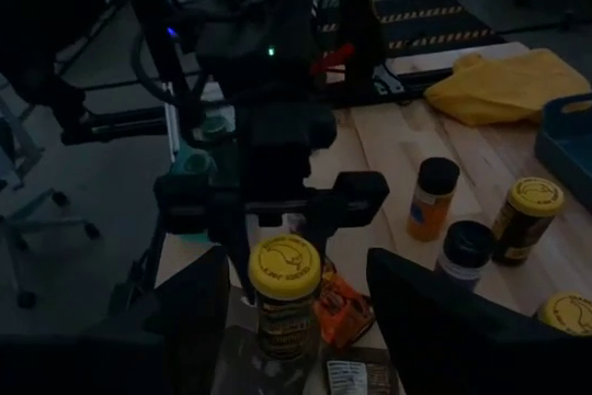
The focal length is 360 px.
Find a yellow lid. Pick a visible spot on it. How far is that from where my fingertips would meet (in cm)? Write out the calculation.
Where the fingertips would meet: at (305, 261), depth: about 10.9 cm
Yellow lid: at (285, 261), depth: about 24.1 cm
Ahead = object depth - fingertip depth = 24.1 - 10.9 = 13.2 cm
Right of the fingertips: about -0.1 cm
Down from the fingertips: about 2.2 cm
Straight-line distance = sqrt(ahead^2 + right^2 + down^2) = sqrt(13.2^2 + (-0.1)^2 + 2.2^2) = 13.4 cm
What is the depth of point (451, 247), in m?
0.351
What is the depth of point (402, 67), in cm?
80.0
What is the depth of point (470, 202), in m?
0.518
